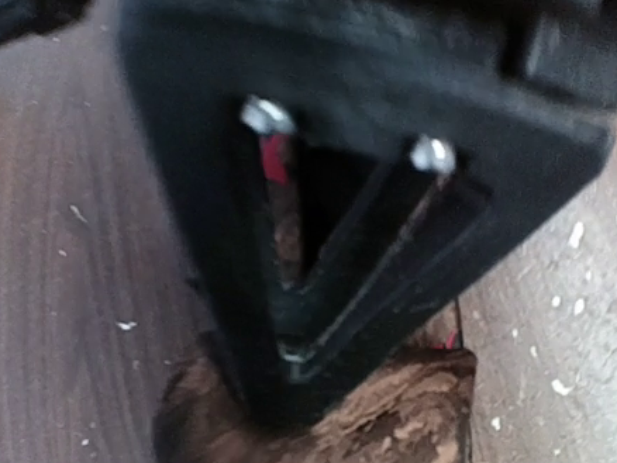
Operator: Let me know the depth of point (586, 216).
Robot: Around 13.2 centimeters.
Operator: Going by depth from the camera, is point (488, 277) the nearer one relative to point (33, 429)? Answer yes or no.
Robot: Yes.
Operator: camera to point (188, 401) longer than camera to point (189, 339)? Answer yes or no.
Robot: No.
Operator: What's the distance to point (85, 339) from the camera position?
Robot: Around 17.2 centimeters.
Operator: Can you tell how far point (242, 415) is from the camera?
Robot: Around 9.2 centimeters.
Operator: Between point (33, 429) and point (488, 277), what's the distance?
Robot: Around 18.6 centimeters.
